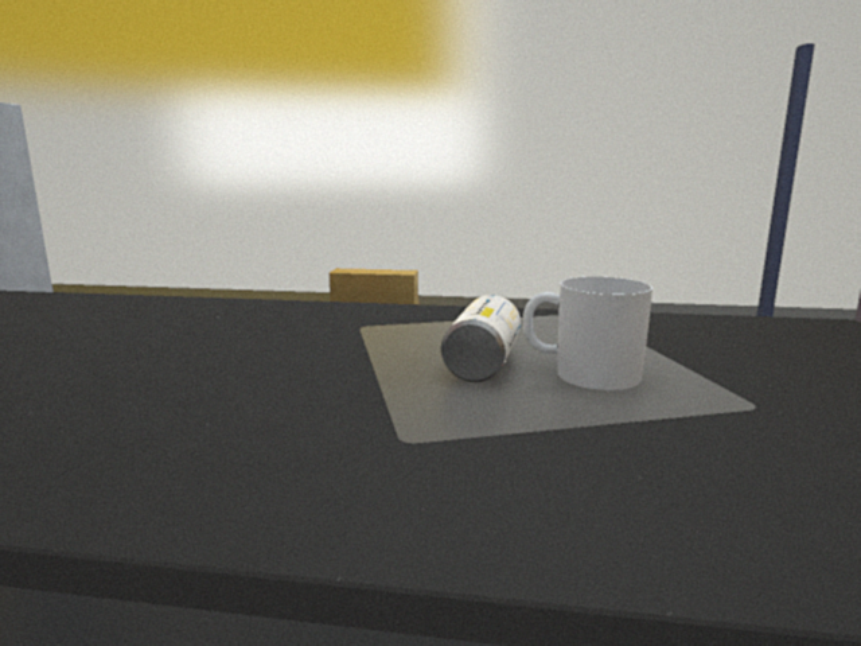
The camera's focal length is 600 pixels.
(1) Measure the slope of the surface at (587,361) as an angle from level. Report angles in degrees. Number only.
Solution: 89
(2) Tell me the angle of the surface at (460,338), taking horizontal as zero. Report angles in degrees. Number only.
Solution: 90
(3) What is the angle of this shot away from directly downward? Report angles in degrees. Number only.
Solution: 75
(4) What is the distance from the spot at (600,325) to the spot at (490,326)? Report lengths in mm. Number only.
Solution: 104
